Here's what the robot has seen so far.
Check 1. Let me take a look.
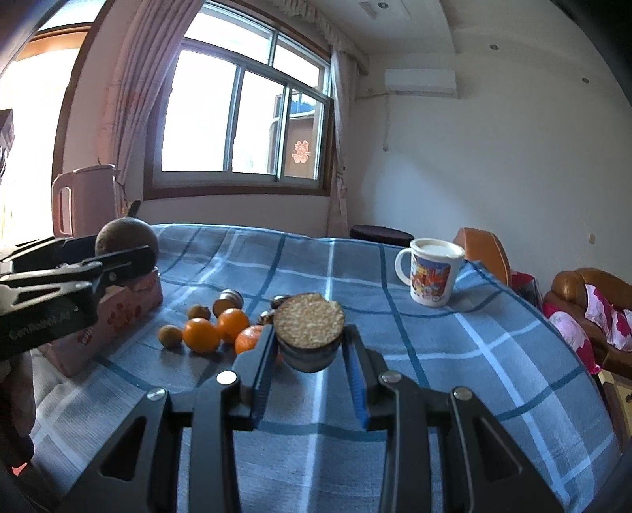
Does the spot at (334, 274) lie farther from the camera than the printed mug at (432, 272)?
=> yes
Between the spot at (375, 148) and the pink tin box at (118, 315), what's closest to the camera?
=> Looks like the pink tin box at (118, 315).
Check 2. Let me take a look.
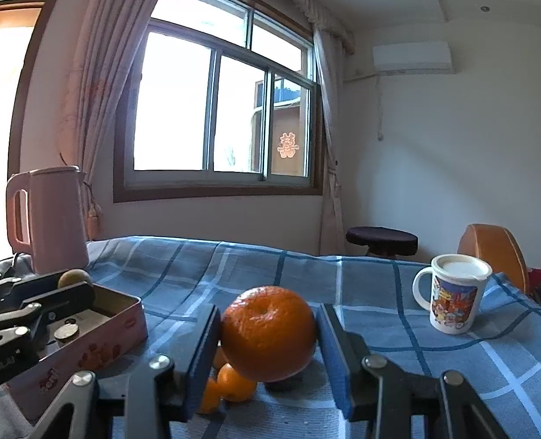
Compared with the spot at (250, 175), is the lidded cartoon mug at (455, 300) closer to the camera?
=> yes
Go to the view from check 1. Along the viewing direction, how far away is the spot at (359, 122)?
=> It's about 7.8 feet away.
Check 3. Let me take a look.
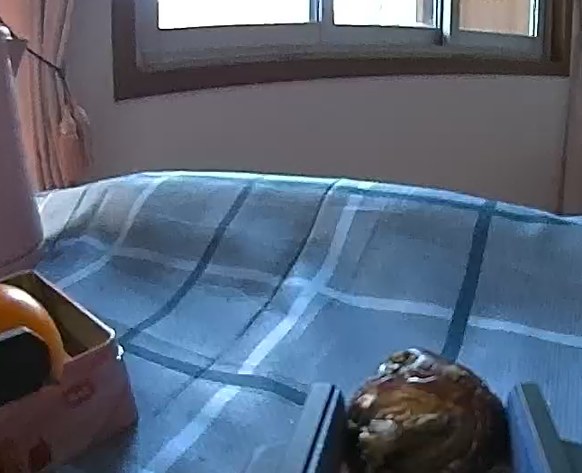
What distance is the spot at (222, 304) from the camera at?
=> Maybe 1.3 feet.
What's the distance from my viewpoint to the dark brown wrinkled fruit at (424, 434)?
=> Close to 0.3 feet.
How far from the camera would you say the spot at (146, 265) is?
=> Its depth is about 1.5 feet.
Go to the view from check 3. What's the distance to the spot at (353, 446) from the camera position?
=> The depth is 0.4 feet.
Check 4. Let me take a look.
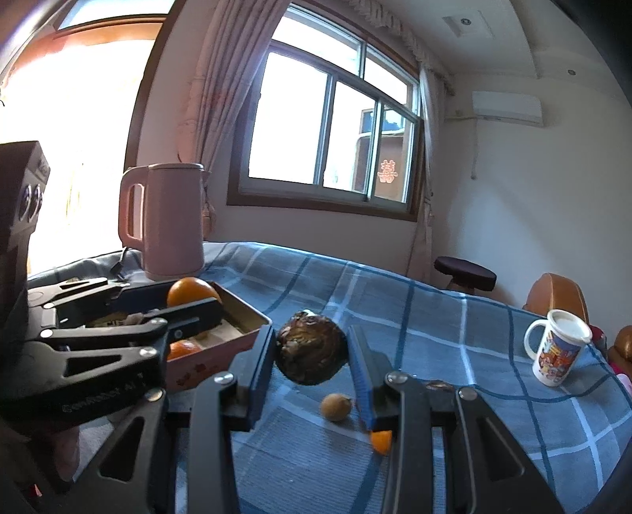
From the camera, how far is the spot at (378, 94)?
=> I'd estimate 5.0 feet.
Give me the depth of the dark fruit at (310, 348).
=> The dark fruit at (310, 348) sits about 0.4 feet away.
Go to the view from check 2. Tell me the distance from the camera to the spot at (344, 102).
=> Its depth is about 8.6 feet.
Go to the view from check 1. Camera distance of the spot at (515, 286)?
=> The depth is 4.0 feet.
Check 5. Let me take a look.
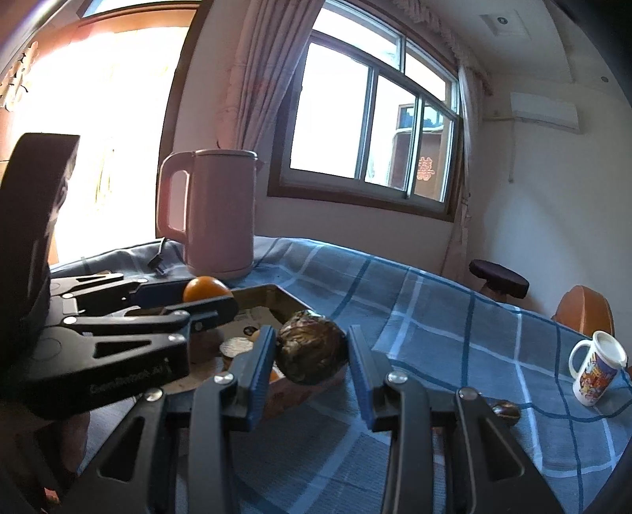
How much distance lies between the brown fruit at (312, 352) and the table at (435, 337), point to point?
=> Around 0.9 feet, point to point.
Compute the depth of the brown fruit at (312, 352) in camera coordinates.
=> 0.4 feet from the camera.
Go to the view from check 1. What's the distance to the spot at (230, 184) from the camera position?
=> The camera is 5.0 feet from the spot at (230, 184).
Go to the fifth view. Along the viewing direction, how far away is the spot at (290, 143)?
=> About 3.7 feet.
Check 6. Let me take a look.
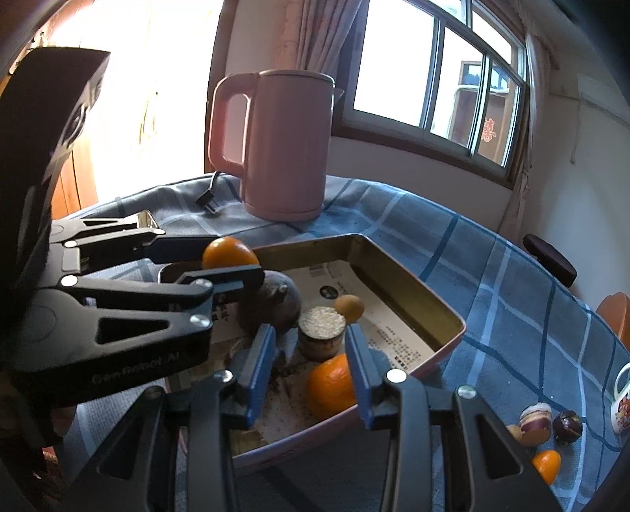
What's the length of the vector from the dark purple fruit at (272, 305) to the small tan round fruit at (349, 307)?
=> Looks like 0.2 feet.
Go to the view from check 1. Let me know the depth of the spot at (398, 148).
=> Maybe 7.3 feet.
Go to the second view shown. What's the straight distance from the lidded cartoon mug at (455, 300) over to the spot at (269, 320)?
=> The distance is about 1.0 feet.
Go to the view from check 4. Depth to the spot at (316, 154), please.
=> It's roughly 4.9 feet from the lens.
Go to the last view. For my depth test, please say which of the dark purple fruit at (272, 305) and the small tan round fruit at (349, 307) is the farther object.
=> The small tan round fruit is further.
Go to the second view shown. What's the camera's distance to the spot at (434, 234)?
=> It's about 7.0 feet away.
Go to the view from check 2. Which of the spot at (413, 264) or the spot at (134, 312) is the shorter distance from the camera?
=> That would be the spot at (134, 312).
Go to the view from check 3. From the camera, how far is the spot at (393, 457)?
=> I'd estimate 0.3 feet.
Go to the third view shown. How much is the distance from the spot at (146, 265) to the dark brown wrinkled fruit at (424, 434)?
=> Around 1.3 feet, point to point.
